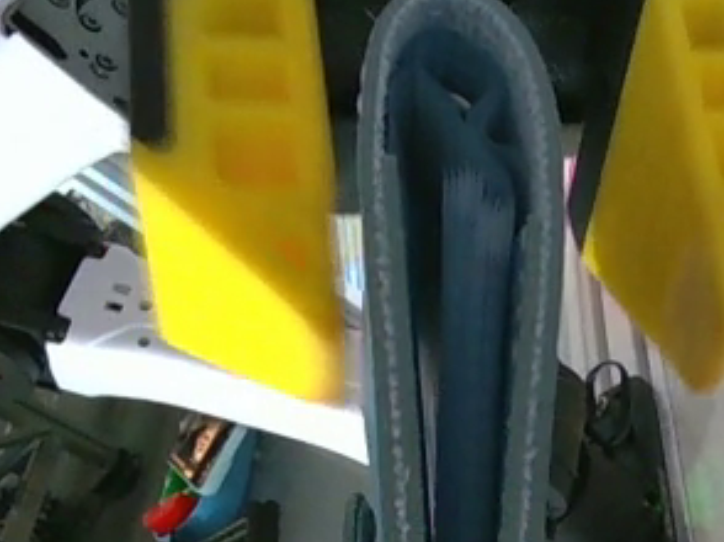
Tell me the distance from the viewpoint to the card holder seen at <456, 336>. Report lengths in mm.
82 mm
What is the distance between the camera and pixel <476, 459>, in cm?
7.9 cm
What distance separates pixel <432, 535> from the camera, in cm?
7.9 cm
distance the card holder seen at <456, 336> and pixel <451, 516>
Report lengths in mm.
15 mm
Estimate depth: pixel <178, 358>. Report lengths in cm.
45.7 cm
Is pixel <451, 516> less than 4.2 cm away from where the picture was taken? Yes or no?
no
